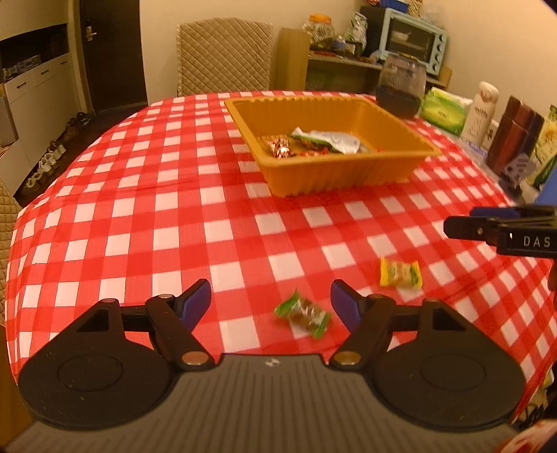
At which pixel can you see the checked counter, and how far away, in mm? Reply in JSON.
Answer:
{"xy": [139, 195], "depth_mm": 293}

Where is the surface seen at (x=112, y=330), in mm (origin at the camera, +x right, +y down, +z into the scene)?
(-51, 35, 66)

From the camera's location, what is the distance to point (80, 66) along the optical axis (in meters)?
1.915

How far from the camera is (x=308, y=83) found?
132.3 cm

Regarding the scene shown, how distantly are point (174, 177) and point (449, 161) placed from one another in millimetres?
505

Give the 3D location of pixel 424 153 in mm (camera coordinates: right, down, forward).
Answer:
(204, -89, 296)

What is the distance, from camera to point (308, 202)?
305 millimetres

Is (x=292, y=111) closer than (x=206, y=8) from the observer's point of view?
Yes

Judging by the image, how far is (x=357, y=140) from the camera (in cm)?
35.8

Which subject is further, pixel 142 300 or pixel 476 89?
pixel 476 89

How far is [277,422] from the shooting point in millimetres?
39

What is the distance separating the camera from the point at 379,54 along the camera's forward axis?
3.369ft

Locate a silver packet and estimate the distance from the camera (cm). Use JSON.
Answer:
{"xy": [331, 139], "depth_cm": 36.5}

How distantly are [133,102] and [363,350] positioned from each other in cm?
327.7

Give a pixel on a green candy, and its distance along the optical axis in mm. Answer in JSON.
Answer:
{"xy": [303, 314], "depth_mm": 189}

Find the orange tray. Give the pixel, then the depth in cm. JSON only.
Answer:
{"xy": [348, 174], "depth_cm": 30.1}

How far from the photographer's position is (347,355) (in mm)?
60

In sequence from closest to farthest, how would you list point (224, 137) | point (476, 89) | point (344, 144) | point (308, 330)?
point (308, 330)
point (344, 144)
point (224, 137)
point (476, 89)

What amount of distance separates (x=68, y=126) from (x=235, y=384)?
299.4 cm

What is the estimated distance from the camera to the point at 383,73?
541 millimetres

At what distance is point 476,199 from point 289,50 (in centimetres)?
109.3

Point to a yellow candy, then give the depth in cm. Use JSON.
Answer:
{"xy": [400, 274], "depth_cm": 22.5}
